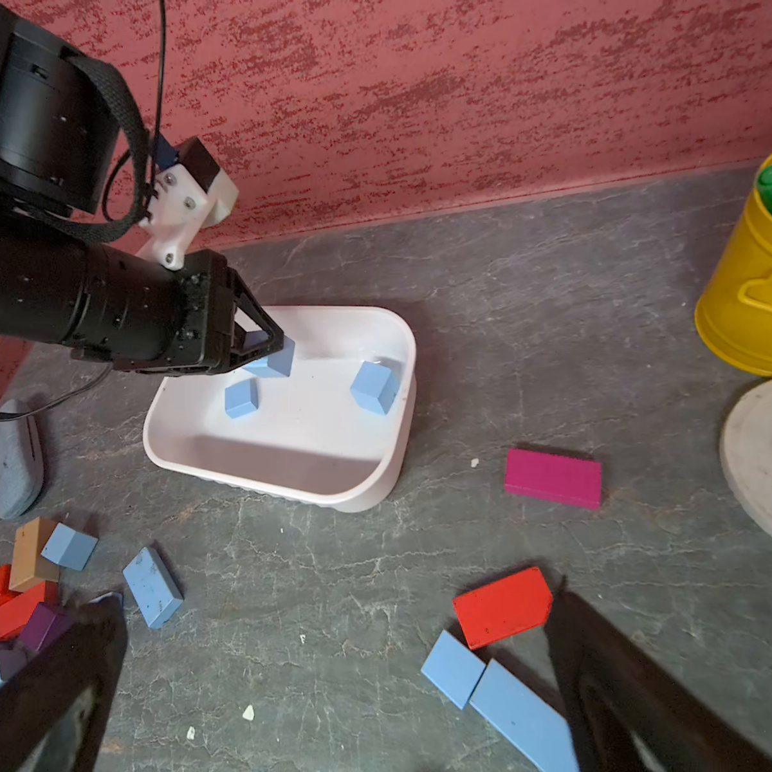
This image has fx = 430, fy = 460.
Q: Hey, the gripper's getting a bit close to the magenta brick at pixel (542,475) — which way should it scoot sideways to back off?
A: left
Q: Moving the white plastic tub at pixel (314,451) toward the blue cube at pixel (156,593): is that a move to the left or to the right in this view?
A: left
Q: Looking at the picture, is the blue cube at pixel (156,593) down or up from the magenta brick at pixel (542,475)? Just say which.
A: down
